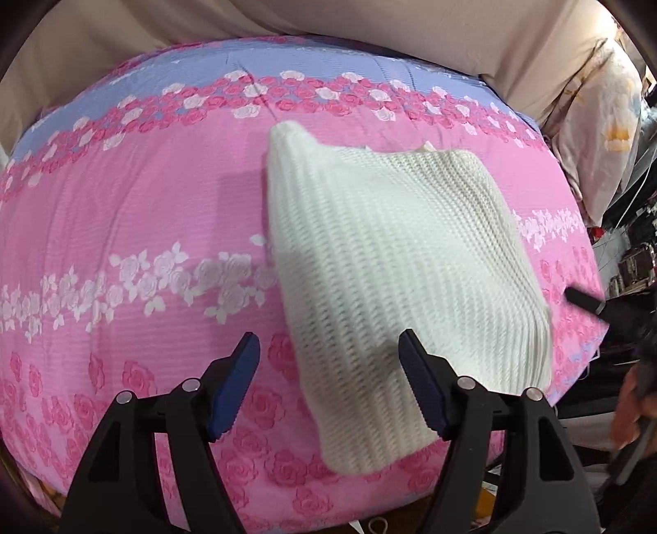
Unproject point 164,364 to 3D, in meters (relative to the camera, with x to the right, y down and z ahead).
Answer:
(-0.126, 0.074, 0.158)

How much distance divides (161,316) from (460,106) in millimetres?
586

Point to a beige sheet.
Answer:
[328, 20]

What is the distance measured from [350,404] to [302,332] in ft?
0.166

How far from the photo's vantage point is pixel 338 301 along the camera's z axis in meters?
0.137

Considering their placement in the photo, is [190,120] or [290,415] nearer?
[290,415]

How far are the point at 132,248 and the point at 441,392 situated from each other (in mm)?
246

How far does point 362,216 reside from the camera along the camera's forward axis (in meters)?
0.157

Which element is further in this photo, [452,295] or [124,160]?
[124,160]

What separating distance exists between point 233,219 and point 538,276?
1.261ft

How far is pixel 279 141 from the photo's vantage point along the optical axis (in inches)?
7.73

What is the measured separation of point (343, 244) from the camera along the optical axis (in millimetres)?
147

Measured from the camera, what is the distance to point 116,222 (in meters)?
0.182

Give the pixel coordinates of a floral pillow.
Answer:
(604,123)

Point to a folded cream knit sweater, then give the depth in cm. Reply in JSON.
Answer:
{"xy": [393, 279], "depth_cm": 13.8}

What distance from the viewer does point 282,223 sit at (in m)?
0.168

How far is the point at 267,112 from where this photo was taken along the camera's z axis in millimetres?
265

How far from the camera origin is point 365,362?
12.6cm

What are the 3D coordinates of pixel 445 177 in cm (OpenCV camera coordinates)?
(11.6, -9.0, 21.3)

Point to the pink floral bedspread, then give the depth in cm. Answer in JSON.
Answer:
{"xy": [122, 214], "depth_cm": 18.5}

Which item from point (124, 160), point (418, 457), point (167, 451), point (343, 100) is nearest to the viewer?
point (167, 451)
